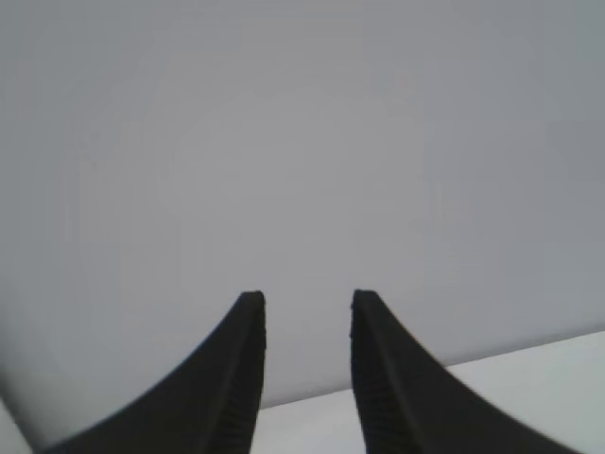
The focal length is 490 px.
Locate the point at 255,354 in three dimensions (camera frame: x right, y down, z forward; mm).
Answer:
(-11, 29, 103)

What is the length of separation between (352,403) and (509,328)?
0.638 feet

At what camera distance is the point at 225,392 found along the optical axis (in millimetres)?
77

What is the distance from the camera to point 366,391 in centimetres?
10.2

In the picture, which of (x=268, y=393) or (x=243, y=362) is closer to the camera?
(x=243, y=362)

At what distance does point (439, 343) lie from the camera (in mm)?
551

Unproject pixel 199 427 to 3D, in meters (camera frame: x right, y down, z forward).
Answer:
(-0.015, 0.029, 0.066)

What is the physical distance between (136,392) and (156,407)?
0.477 metres

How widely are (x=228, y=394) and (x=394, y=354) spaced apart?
0.031 m

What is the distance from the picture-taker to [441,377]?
0.082 m

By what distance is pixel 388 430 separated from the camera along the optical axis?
0.079m

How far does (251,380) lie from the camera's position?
100 mm

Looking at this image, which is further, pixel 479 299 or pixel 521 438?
pixel 479 299

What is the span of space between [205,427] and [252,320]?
1.46 inches

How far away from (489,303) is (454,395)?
50.1cm

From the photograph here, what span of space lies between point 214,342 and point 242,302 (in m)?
0.019

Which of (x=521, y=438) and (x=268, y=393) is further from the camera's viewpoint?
(x=268, y=393)

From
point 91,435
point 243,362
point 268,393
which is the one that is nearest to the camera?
point 91,435

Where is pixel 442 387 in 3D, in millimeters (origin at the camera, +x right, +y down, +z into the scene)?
(22, 28, 79)

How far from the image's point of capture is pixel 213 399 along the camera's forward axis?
7.5cm

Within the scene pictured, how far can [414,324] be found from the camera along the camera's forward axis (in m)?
0.544

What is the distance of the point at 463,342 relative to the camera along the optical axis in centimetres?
55.2

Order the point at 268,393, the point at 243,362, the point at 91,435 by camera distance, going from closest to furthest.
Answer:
1. the point at 91,435
2. the point at 243,362
3. the point at 268,393
